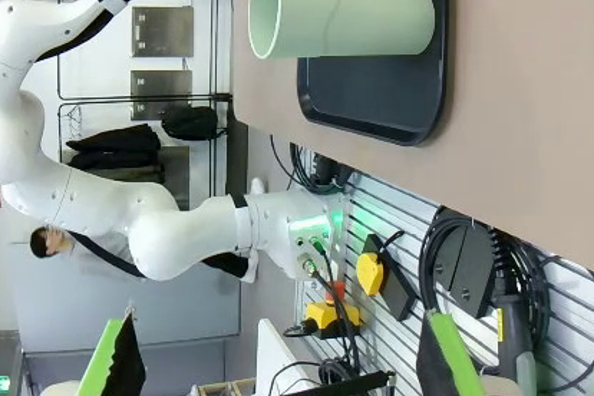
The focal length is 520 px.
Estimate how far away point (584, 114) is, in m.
0.304
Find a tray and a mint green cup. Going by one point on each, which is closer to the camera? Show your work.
Tray: at (388, 98), depth: about 54.5 cm
Mint green cup: at (309, 10), depth: about 40.5 cm
Depths: 40.5 < 54.5
Answer: mint green cup
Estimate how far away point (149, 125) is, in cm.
430.4
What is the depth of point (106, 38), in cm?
404.9
